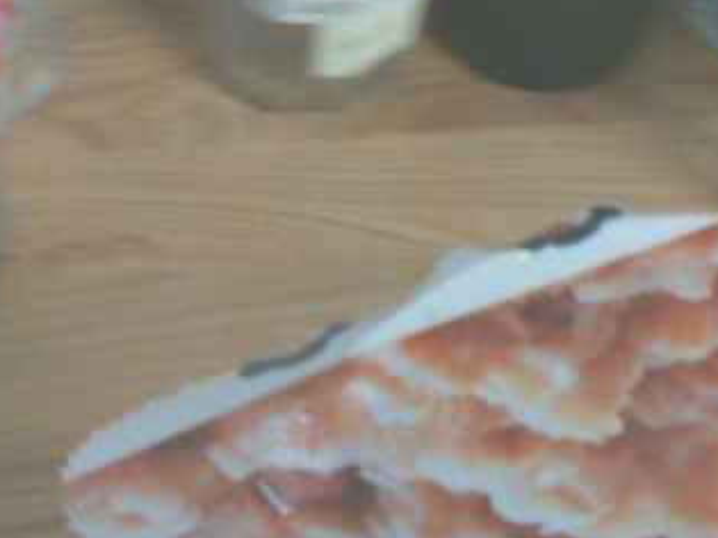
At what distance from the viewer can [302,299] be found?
39.8 centimetres

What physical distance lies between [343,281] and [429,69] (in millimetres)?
93

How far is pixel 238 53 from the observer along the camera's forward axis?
0.426 m

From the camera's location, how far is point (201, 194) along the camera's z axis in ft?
1.373

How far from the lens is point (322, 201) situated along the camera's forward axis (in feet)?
1.381

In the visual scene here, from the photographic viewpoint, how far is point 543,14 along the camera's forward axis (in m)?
0.426

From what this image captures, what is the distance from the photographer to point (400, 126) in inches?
17.39

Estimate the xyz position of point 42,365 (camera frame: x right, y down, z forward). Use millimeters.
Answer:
(-86, 26, 377)

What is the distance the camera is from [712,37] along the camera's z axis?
0.475m

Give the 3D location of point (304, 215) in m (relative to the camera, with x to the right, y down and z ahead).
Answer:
(-0.017, -0.016, 0.417)

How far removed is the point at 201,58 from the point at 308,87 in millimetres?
45

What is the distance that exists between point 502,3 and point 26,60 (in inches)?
6.00

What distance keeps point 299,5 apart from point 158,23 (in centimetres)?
8.3

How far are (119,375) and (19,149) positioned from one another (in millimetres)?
90

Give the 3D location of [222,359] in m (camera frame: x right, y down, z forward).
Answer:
(-0.038, 0.025, 0.382)

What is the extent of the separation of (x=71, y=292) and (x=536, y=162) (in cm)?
15.0

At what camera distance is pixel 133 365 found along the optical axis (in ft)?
1.245

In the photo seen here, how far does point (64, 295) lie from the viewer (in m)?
0.392
